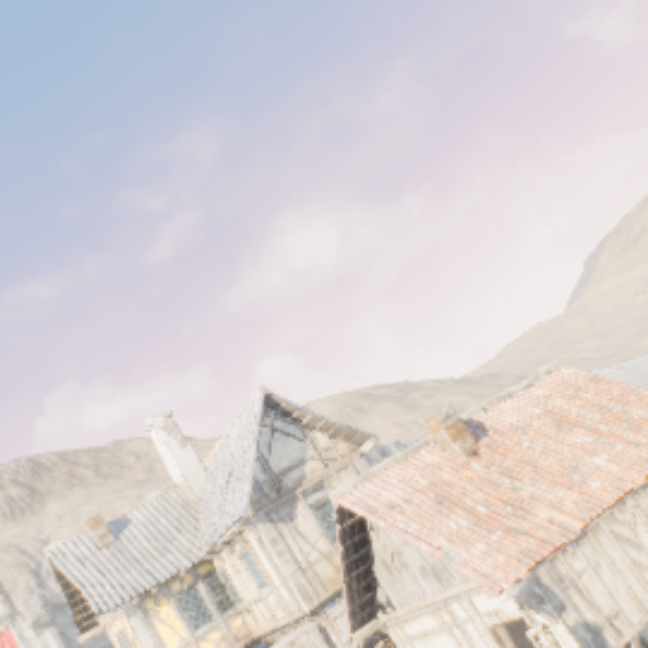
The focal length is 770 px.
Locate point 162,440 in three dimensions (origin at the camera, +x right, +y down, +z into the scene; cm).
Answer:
(-587, 432, 2691)

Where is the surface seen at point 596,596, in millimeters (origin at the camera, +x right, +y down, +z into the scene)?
(4846, 4976, 13713)

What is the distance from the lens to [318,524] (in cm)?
2140

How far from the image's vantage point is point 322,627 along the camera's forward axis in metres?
20.8

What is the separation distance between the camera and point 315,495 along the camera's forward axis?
2187 centimetres

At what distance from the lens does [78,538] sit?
81.4 feet

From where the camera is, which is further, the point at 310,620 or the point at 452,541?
the point at 310,620

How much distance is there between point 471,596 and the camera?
49.0 ft

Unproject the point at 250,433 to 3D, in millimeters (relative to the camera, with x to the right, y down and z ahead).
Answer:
(-2162, 3255, 21700)

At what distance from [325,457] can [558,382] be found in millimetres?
7127

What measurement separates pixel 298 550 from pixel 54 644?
48.2m

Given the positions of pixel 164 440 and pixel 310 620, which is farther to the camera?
pixel 164 440

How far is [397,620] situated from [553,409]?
6.12 m

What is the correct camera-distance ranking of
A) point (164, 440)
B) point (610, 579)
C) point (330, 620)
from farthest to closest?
point (164, 440), point (330, 620), point (610, 579)

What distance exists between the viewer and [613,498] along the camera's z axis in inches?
587

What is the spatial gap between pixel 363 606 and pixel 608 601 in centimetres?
582

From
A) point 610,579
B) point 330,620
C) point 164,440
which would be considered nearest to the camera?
point 610,579

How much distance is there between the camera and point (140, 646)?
73.9 feet

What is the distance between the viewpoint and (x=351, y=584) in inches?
668

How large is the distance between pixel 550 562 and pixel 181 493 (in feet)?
52.9

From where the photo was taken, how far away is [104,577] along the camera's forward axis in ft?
76.0

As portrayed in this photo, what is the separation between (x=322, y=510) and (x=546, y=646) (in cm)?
1042
